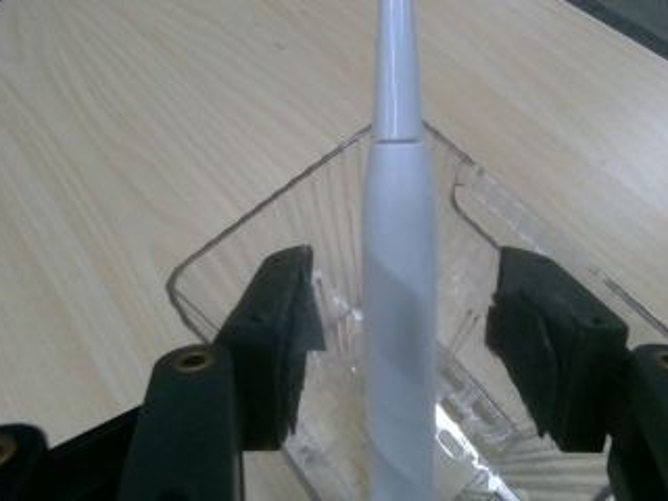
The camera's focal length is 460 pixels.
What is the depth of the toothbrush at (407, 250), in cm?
13.0
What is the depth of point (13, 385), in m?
0.216
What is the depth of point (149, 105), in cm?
30.2
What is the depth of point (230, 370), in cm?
6.6
